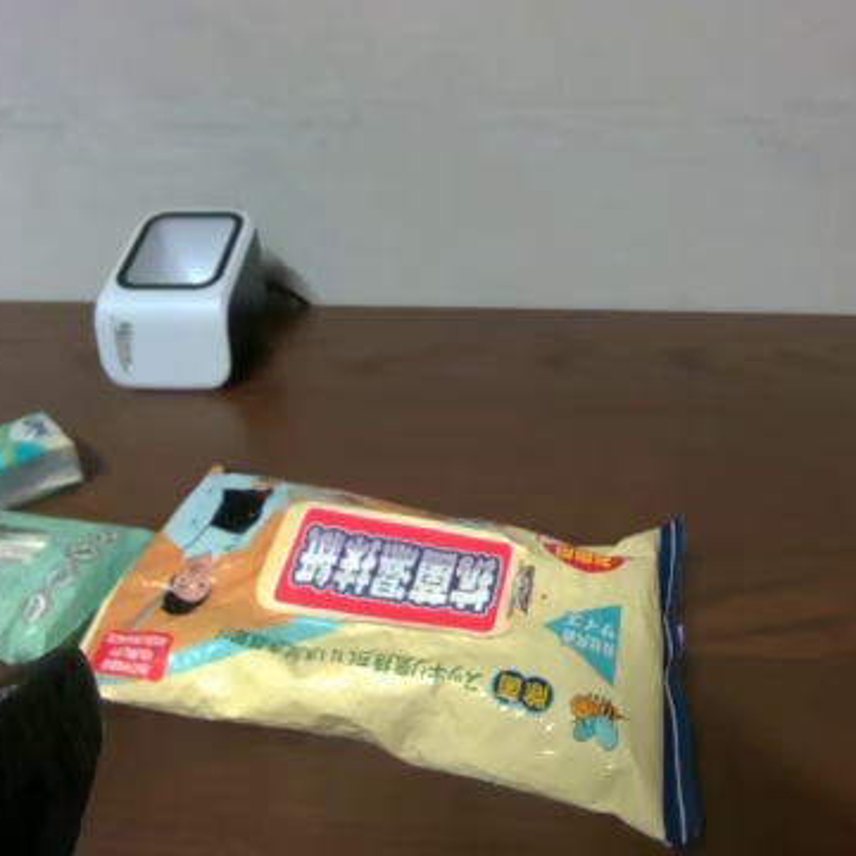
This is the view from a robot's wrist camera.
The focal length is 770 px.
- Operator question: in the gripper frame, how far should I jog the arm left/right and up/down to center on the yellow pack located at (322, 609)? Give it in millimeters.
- 53 millimeters to the left, then 100 millimeters down
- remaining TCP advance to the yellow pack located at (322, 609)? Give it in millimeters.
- 147 millimeters
